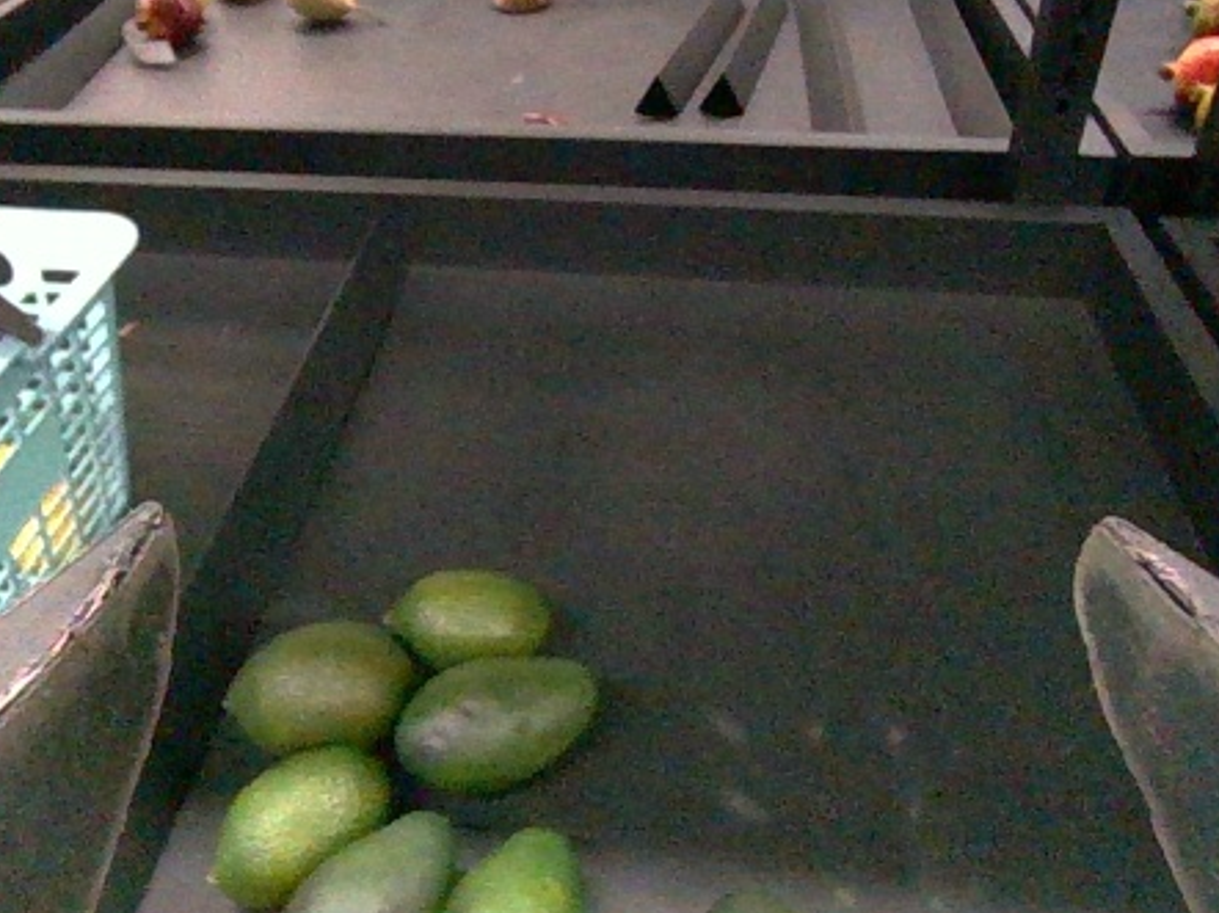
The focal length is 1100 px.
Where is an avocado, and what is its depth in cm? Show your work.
Position in the image: (489, 721)
Edges: (394, 731), (587, 721)
Size in pixels = √((587 - 394)² + (731 - 721)²) = 193 px
Real size ≈ 9.2 cm
Depth = focal length · real size / size in pixels = 1100 · 9.2 / 193 = 52.4 cm
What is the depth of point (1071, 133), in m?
0.83
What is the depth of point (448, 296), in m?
0.89
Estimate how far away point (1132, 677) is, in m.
0.09
